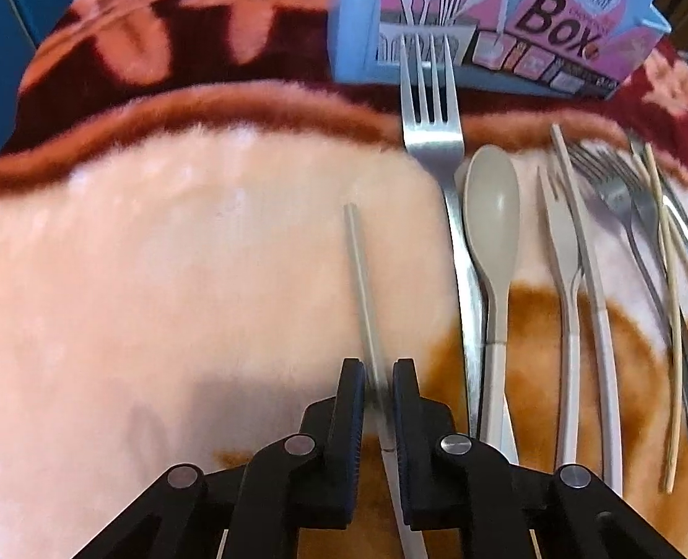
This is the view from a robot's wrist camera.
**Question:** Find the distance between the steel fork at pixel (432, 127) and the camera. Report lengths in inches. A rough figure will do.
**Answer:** I'd say 6 inches.

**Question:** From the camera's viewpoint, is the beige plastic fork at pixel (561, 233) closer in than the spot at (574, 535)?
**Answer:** No.

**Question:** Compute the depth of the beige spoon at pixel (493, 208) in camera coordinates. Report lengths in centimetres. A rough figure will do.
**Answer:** Close to 14 centimetres.

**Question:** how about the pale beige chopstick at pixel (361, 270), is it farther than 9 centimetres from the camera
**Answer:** Yes.

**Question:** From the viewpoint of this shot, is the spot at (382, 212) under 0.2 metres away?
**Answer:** Yes.

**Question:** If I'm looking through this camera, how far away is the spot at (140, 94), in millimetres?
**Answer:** 156 millimetres or so.

